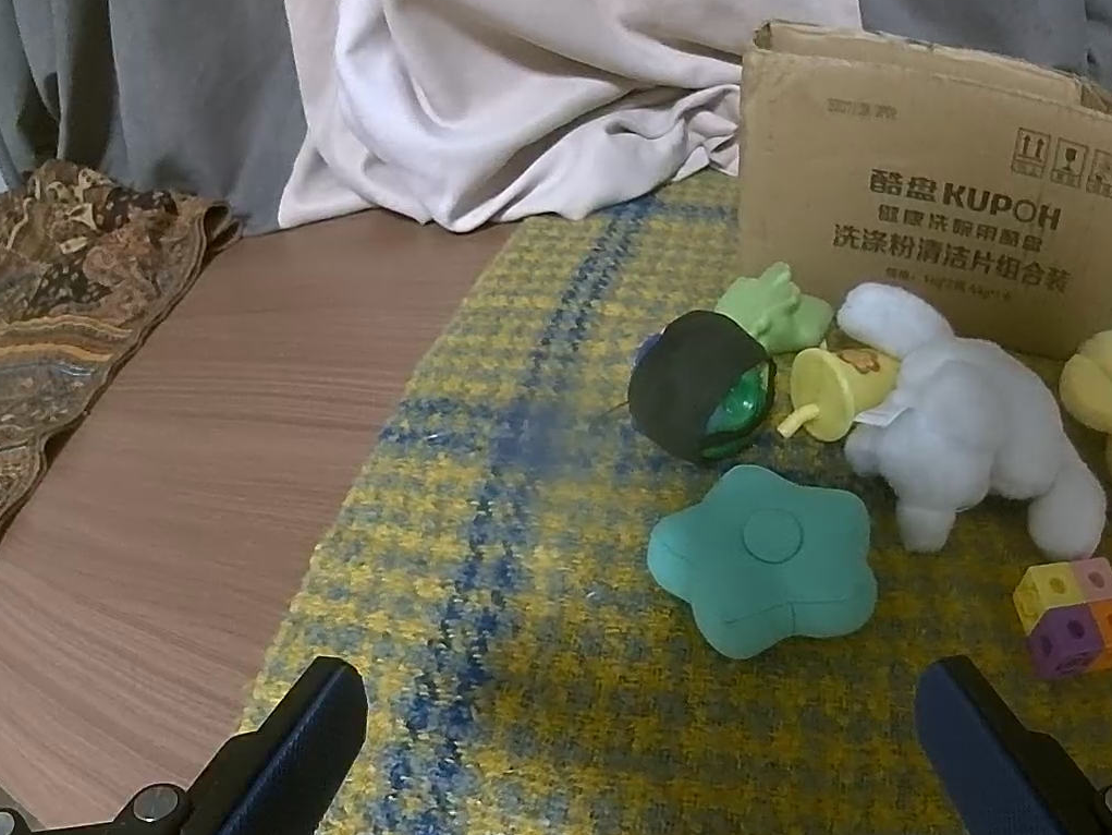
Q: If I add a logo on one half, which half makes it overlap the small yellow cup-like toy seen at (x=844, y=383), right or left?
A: Right.
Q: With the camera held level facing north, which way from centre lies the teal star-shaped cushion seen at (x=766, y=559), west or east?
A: East.
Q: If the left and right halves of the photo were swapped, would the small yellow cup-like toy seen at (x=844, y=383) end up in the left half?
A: Yes.
